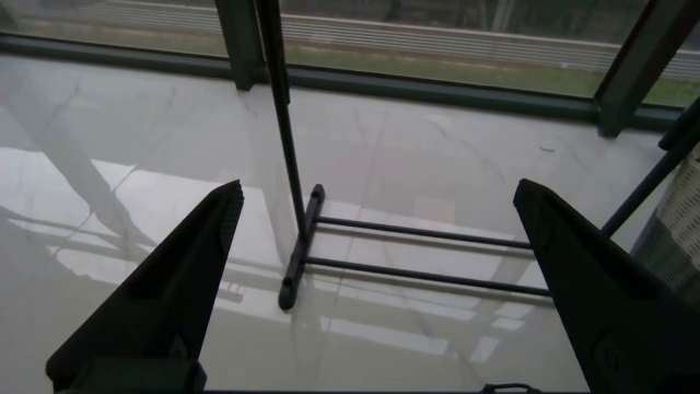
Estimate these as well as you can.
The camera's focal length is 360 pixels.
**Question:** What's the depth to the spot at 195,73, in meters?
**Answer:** Depth: 1.601 m.

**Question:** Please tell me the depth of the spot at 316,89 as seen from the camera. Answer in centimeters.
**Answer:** 153.8 cm, roughly.

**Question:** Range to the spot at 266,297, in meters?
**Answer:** Around 0.893 m.

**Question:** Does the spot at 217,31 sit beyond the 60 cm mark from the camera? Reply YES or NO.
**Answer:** YES

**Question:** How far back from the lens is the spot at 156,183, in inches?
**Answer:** About 45.5 in from the camera.

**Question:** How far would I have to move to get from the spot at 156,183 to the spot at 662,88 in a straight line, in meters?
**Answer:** Looks like 1.832 m.

